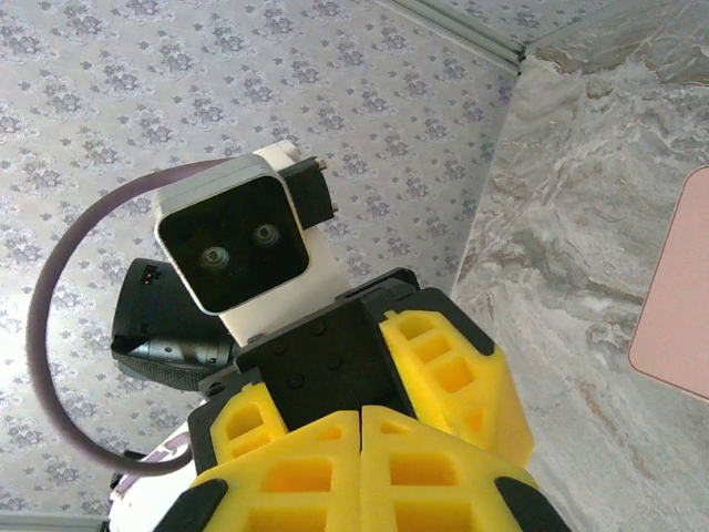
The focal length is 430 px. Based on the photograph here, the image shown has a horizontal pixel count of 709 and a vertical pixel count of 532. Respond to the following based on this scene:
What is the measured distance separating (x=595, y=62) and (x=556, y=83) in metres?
0.070

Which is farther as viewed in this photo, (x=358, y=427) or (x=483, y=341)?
(x=483, y=341)

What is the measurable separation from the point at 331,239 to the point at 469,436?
69.3 cm

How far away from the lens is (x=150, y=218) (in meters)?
0.680

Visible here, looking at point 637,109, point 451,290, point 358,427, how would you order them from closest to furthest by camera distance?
point 358,427 → point 637,109 → point 451,290

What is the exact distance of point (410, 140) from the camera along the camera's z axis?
2.634 feet

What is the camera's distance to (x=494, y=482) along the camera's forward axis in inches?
2.42

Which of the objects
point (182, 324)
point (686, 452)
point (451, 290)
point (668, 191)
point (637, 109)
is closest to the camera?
point (182, 324)

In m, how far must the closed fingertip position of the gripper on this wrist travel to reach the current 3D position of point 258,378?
0.063

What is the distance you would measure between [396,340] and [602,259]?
469 mm

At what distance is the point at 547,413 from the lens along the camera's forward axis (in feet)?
1.729

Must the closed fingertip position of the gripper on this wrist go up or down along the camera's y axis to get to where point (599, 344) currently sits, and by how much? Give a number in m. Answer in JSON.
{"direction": "down", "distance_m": 0.053}

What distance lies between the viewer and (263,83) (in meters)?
0.709

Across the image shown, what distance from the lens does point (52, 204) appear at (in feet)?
2.113

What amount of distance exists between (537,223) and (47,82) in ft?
2.432

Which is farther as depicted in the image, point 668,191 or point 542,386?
point 542,386

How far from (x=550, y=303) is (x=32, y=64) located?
79.5cm

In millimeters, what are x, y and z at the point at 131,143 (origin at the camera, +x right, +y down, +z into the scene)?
(-347, -190, 664)

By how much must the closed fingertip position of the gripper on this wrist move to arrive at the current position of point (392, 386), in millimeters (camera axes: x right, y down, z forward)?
(14, 12, 80)

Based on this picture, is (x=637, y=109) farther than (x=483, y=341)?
Yes

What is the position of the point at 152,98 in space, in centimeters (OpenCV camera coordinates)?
(-31.5, -26.0, 66.4)

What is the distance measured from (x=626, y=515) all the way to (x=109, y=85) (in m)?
0.846

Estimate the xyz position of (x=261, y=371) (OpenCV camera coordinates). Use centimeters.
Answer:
(-3.4, 3.8, 15.8)

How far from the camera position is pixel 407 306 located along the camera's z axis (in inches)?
5.92

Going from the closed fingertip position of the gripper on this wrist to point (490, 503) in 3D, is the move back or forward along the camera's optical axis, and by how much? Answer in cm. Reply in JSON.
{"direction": "back", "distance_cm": 3.7}

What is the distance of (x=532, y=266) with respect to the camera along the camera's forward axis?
2.027ft

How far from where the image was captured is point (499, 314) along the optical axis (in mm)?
657
